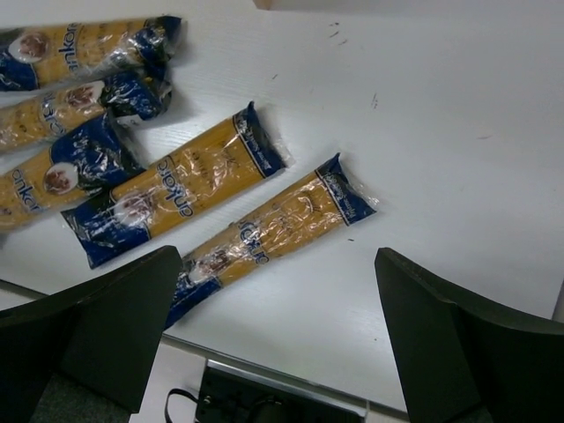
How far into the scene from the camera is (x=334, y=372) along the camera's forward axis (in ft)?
1.351

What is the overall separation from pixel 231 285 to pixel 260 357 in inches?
3.77

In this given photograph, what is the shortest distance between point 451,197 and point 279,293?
8.84 inches

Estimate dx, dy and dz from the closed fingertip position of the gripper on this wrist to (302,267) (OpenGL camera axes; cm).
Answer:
(2.1, -5.0, -26.2)

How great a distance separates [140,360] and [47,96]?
442 millimetres

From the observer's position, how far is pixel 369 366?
1.325 feet

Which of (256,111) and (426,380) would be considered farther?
(256,111)

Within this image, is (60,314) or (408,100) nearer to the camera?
(60,314)

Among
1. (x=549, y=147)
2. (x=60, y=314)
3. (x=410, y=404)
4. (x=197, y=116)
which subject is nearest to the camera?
(x=60, y=314)

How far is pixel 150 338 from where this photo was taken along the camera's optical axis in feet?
0.396

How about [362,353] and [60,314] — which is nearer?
[60,314]

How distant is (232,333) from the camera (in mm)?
432

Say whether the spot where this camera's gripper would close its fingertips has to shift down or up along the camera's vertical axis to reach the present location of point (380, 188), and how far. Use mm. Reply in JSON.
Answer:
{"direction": "up", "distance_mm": 43}

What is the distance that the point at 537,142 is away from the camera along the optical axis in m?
0.359

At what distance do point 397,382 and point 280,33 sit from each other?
42.9cm

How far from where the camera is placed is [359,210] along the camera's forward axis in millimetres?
367

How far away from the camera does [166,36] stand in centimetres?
38.8

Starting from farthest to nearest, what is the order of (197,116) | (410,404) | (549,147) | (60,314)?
(197,116), (549,147), (410,404), (60,314)

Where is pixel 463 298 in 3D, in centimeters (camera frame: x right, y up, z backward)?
(4.5, -2.3, -8.8)

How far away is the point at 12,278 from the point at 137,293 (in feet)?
1.696

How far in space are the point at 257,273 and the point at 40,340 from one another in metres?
0.356

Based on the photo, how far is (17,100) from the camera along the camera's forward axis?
0.468m

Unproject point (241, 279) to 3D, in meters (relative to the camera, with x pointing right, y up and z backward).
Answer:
(-0.060, -0.087, -0.426)

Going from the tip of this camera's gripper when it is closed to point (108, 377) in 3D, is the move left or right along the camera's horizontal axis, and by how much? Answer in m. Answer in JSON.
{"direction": "left", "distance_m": 0.044}

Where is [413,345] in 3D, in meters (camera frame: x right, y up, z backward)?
(0.037, -0.041, -0.103)

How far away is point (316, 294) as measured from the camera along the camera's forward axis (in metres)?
0.410

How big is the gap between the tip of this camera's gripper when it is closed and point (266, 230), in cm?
23.4
